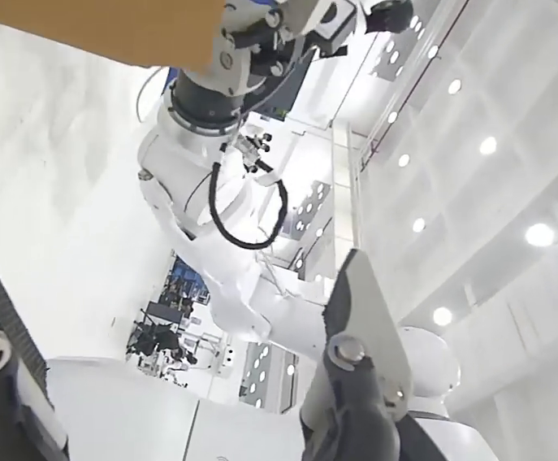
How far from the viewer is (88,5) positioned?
18.2 cm

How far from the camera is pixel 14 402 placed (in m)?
0.064

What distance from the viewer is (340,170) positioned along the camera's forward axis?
8277mm

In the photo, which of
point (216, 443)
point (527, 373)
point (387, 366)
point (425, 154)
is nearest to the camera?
point (387, 366)

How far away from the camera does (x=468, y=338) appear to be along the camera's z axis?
17.923 ft

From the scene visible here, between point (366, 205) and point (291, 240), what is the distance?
5.504 feet

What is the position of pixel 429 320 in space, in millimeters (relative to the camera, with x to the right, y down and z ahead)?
(2352, 1436, 6597)

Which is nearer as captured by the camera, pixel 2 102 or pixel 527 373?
pixel 2 102

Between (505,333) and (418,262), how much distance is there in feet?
6.432

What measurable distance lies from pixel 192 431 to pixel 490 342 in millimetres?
5559

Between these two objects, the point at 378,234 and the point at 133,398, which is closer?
the point at 133,398

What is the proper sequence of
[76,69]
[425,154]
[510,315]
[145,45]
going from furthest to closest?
[425,154]
[510,315]
[76,69]
[145,45]

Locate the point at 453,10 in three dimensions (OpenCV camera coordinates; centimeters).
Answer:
(301.6, -383.8, 751.2)

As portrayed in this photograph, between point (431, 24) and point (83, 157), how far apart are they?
8.576 meters

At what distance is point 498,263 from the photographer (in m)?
5.612

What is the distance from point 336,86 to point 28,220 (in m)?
8.114

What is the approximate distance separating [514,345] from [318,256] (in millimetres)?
3674

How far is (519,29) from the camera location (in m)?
6.403

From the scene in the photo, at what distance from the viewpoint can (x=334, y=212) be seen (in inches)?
318.36

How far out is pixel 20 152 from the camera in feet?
0.789

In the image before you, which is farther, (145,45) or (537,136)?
(537,136)

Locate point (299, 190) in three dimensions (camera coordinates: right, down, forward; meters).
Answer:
(0.388, -0.788, 8.096)

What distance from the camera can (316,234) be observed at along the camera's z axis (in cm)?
813.1
